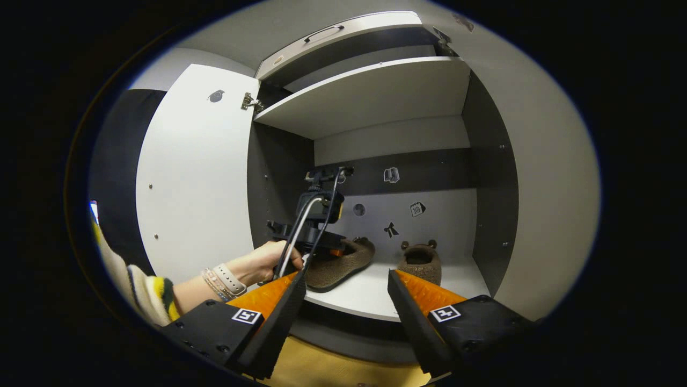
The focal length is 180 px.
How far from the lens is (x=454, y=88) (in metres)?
0.233

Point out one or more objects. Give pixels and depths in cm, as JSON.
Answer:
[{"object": "cabinet shelf", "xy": [370, 293], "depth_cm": 28.9}]

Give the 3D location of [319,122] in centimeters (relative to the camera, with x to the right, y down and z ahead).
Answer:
(-7.2, -24.5, 44.7)

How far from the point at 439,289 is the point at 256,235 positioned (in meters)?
0.395

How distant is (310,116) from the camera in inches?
15.82

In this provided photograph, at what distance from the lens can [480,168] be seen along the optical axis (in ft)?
0.946

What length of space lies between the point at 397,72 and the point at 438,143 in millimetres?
253

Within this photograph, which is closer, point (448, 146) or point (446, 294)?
point (446, 294)

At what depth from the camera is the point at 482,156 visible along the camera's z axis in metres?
0.261

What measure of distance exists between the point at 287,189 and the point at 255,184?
0.370 feet

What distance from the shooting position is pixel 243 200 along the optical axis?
0.339m

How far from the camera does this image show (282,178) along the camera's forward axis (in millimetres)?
461

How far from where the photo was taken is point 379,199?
483 millimetres

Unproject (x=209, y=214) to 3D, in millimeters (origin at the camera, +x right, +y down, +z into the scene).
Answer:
(-263, 37, 257)

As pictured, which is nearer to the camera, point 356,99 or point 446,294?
point 446,294

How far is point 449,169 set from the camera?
0.382 meters

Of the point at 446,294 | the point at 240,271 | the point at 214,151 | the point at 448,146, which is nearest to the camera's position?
the point at 446,294

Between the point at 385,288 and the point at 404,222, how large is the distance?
215 millimetres
